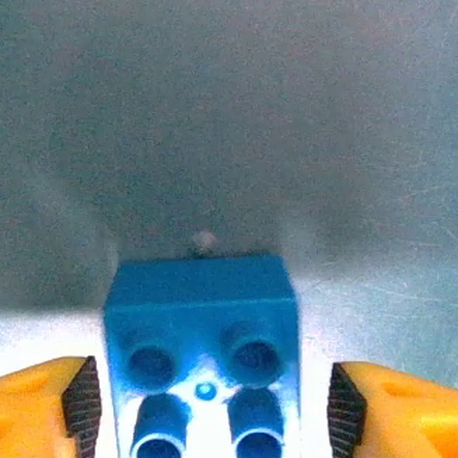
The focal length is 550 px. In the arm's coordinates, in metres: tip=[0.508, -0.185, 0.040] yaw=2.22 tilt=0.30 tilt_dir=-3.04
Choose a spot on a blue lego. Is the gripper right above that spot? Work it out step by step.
Blue lego: pixel (199, 331)
Where the gripper would land: (215, 386)
Gap right in the image ≈ -0.003 m
Gap up in the image ≈ 0.012 m
Image right, in the arm's axes = (cos(yaw), sin(yaw)) = (cos(2.22), sin(2.22)) = (-0.605, 0.797)
Image up, in the arm's axes = (-sin(yaw), cos(yaw)) = (-0.797, -0.605)
Move = gap right · image right + gap up · image up = -0.003 · (-0.605, 0.797) + 0.012 · (-0.797, -0.605) = (-0.008, -0.010) m
Goal = tip + move = (0.508, -0.185) + (-0.008, -0.010) = (0.500, -0.195) m
Distance to move = √((-0.008)² + (-0.010)²) = 0.013 m
Lined up (within 0.02 m)? 0.013 < 0.02, so yes
